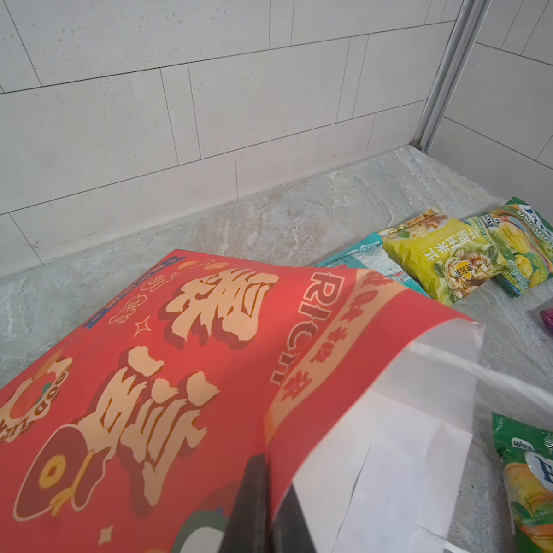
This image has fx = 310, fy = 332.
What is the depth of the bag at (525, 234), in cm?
47.6
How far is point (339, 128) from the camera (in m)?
0.573
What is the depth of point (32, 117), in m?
0.359
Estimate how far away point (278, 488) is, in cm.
7.6
